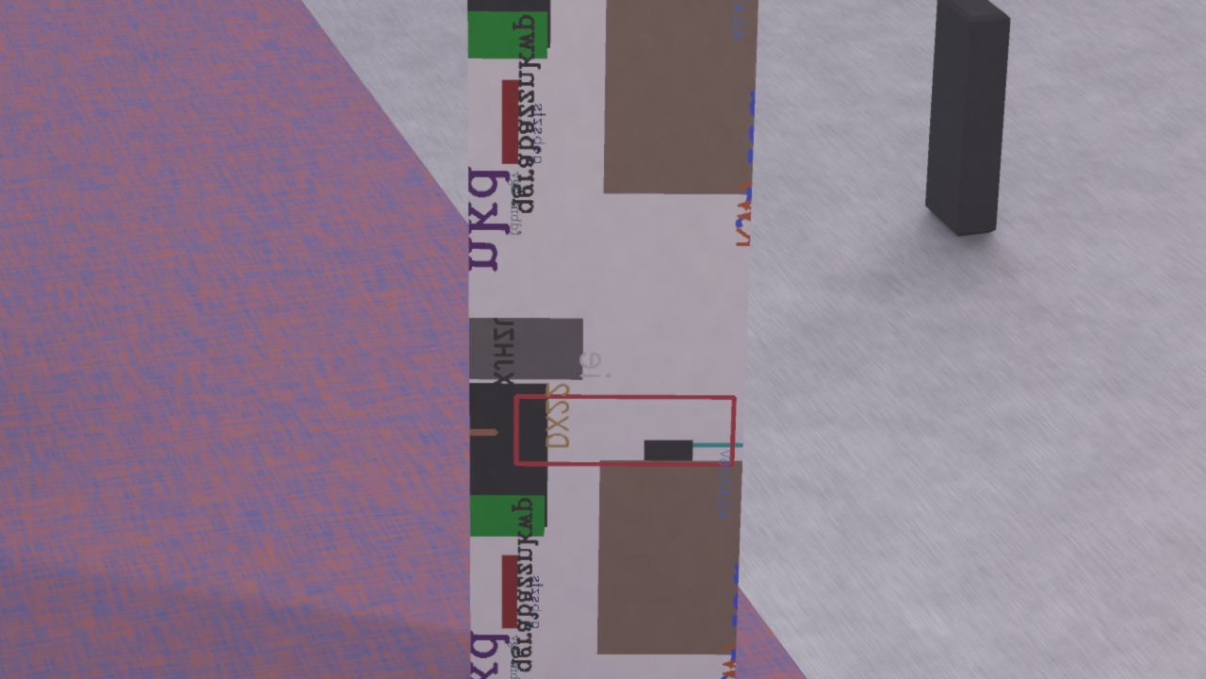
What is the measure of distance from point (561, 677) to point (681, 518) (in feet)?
0.15

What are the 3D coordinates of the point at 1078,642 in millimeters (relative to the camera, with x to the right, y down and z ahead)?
(340, 217, 2358)

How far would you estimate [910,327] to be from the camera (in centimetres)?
284.3

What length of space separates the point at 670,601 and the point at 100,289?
0.48 m

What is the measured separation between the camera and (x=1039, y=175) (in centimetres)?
316.3

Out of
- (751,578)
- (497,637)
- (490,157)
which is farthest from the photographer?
(751,578)

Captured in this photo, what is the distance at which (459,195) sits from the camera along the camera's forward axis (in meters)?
3.10

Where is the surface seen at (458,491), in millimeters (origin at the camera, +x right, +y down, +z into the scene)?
(-43, 46, 987)

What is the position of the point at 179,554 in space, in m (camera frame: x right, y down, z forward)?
(-0.122, 0.062, 0.949)

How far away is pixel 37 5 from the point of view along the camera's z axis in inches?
54.30

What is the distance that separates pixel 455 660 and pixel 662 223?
0.28 meters

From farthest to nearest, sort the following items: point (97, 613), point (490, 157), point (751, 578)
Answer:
point (751, 578)
point (97, 613)
point (490, 157)

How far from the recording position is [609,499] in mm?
667

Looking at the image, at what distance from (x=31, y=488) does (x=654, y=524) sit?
0.36m

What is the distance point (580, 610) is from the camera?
678mm

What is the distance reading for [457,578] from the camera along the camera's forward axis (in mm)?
939

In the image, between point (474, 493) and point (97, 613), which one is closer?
point (474, 493)

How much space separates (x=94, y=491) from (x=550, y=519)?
1.132 feet

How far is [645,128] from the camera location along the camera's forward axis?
634 mm

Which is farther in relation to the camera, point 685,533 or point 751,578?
point 751,578

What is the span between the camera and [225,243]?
1.15 meters

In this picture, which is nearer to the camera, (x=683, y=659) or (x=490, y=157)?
(x=490, y=157)

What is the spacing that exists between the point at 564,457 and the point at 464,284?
0.47 metres
